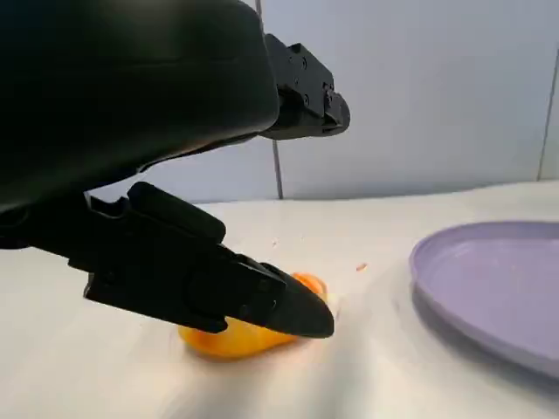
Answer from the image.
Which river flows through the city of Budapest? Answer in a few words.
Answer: The Danube
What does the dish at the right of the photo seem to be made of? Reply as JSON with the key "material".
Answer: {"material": "plastic"}
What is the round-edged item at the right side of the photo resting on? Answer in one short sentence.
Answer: It is resting on the pale tabletop.
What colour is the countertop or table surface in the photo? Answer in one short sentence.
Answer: The surface is white or off-white.
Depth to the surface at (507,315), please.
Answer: 22.5 cm
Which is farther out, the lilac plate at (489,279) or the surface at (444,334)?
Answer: The lilac plate at (489,279)
